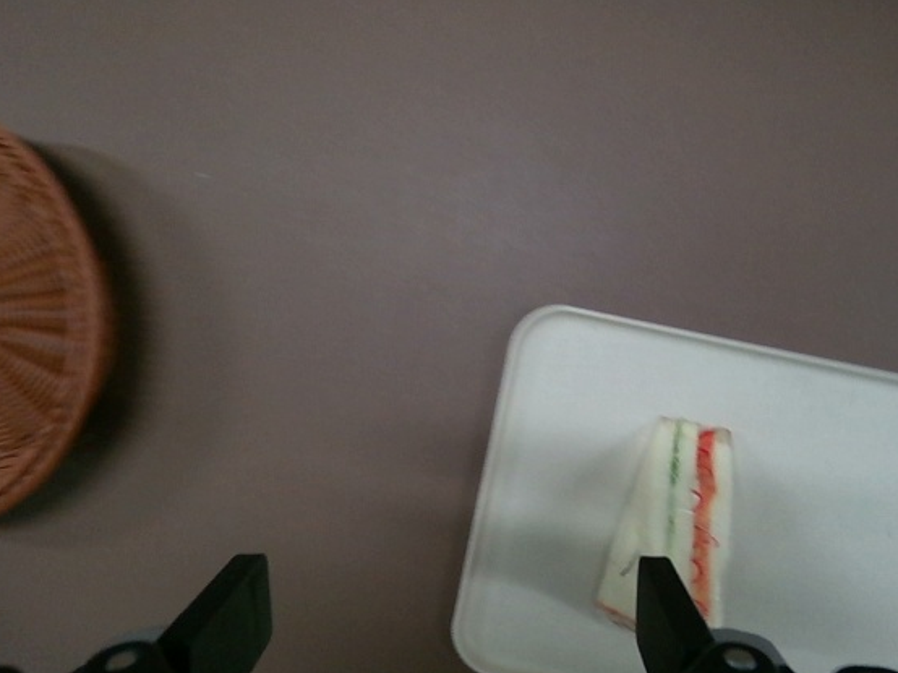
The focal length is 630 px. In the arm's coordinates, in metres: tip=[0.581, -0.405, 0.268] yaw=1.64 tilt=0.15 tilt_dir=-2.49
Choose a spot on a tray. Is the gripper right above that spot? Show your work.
Tray: pixel (877, 531)
Spot straight below the gripper: (518, 422)
Error right in the image ≈ 0.239 m
Error up in the image ≈ -0.074 m
Image right, in the arm's axes = (cos(yaw), sin(yaw)) = (cos(1.64), sin(1.64)) = (-0.069, 0.998)
Image up, in the arm's axes = (-sin(yaw), cos(yaw)) = (-0.998, -0.069)
Move = error right × image right + error up × image up = 0.239 × (-0.069, 0.998) + (-0.074) × (-0.998, -0.069) = (0.057, 0.244) m
Target = tip + move = (0.581, -0.405) + (0.057, 0.244) = (0.638, -0.161) m
Distance to move = √(0.057² + 0.244²) = 0.251 m
Lined up (within 0.02 m)? 0.251 ≥ 0.02, so no
